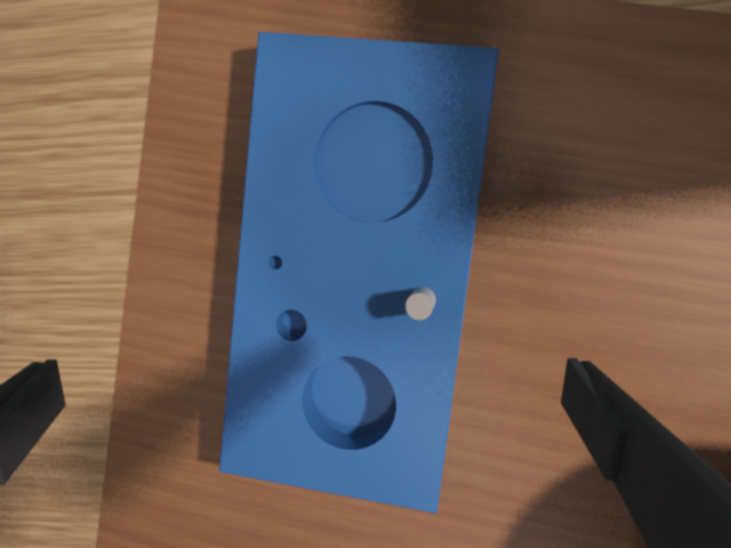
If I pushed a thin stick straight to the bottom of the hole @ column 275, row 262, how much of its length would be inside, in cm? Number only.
0.4
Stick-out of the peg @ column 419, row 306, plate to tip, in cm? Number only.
1.6
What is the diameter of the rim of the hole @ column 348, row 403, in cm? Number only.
3.2
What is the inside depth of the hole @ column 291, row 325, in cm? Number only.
0.9
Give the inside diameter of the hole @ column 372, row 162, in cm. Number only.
3.9
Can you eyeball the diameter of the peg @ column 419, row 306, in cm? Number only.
0.8
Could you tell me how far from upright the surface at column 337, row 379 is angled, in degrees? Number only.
90
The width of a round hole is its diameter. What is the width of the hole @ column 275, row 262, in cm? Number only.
0.5
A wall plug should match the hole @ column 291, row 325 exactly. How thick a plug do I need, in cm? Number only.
1.1
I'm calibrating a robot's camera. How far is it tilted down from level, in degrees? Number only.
79
